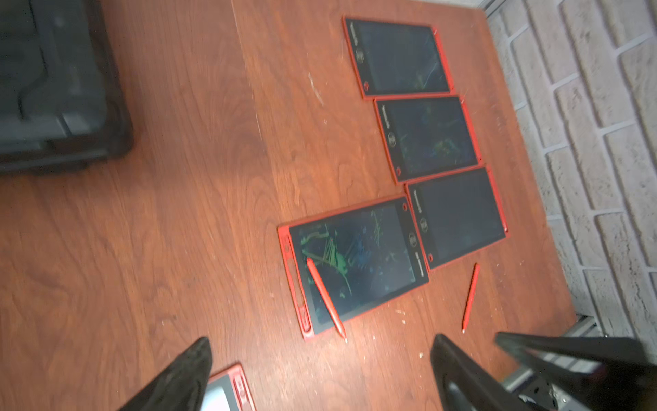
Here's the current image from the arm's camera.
How far away from the fingertips is the red stylus at (309, 260)?
Answer:
21.9 cm.
How far away from the fingertips is the writing tablet at (361, 244)?
Answer:
25.3 cm.
